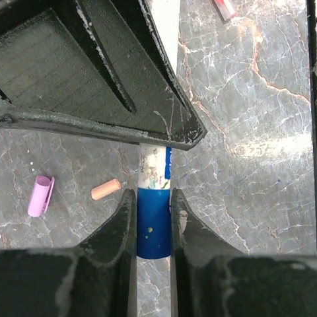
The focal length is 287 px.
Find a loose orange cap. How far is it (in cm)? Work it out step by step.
Location: (105, 189)
Opposite edges: (91, 196), (119, 182)
Span in pixels = sqrt((119 - 91)^2 + (196 - 182)^2) = 31 px
Physical span: about 3.4 cm
Depth = focal length * physical span / span in pixels = 287 * 3.4 / 31 = 31.5 cm
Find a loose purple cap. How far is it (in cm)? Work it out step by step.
Location: (39, 195)
Opposite edges: (35, 217), (46, 176)
Span in pixels = sqrt((46 - 35)^2 + (217 - 176)^2) = 42 px
Physical span: about 4.4 cm
Depth = focal length * physical span / span in pixels = 287 * 4.4 / 42 = 30.1 cm
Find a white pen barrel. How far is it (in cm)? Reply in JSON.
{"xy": [155, 168], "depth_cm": 12.4}
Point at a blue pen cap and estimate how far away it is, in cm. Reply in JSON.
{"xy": [152, 225], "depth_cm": 12.0}
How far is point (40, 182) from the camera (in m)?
0.296
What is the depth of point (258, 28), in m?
0.258
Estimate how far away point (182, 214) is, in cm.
10.6
